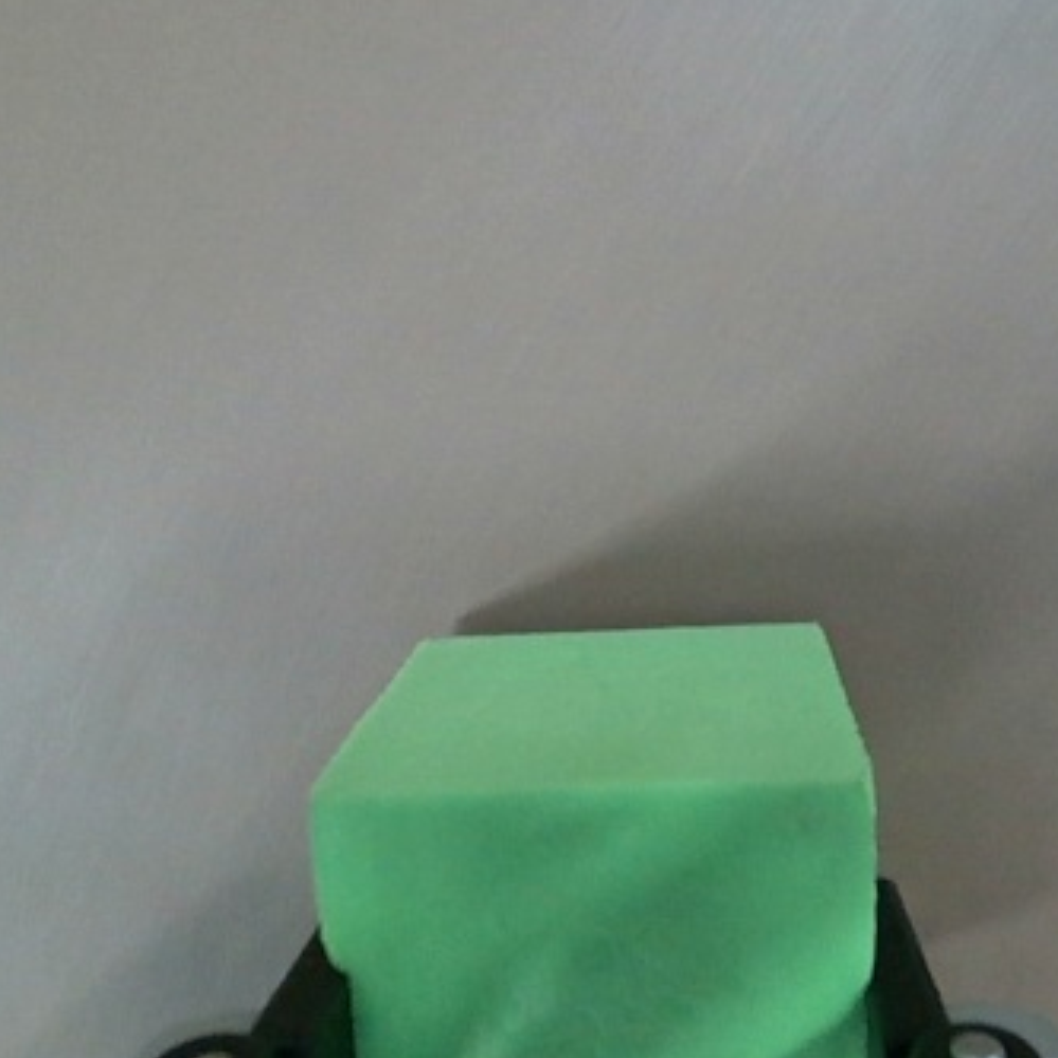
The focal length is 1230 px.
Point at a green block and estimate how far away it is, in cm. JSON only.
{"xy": [592, 843], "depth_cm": 12.1}
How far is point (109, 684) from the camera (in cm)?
19.0
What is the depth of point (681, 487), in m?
0.183
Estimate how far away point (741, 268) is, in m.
0.179
